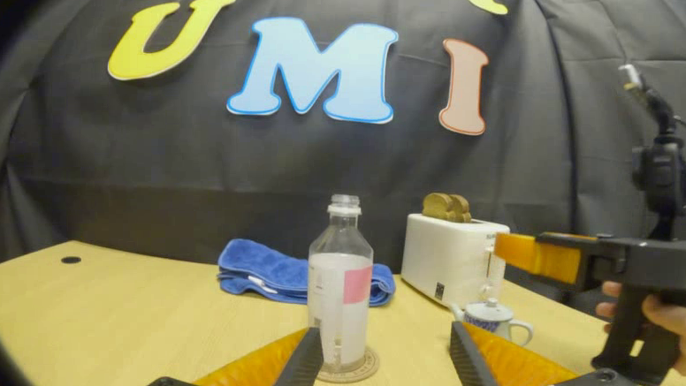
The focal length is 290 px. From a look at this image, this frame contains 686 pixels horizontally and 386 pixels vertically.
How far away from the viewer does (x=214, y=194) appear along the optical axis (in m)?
0.591

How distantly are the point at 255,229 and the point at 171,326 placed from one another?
12.61 inches

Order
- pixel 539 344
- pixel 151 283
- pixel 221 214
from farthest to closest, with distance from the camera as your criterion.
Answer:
pixel 221 214 → pixel 151 283 → pixel 539 344

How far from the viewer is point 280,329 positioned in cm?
35.9

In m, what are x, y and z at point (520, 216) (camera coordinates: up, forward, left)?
(-0.069, 0.662, -0.484)

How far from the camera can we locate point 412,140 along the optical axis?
64.0 cm

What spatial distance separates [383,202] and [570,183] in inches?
24.18

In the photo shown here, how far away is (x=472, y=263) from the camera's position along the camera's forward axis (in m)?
0.421

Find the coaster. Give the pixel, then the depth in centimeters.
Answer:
[347,367], 25.7 centimeters

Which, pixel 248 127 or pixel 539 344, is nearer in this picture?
pixel 539 344

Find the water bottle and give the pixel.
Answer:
(339,285)

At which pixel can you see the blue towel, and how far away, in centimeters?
[290, 277], 52.3 centimeters

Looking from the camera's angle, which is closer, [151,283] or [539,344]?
[539,344]

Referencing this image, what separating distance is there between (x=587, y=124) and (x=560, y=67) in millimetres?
285

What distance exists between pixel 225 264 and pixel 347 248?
36.0 cm

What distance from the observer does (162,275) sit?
19.68 inches

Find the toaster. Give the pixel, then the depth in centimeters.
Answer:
[452, 261], 43.5 centimeters

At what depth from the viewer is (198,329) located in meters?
0.325

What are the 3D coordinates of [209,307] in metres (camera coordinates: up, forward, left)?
(-0.211, 0.400, 0.230)

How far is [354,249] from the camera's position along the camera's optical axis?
26.1cm

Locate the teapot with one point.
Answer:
(494, 320)

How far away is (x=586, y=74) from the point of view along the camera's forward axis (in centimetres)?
57.7
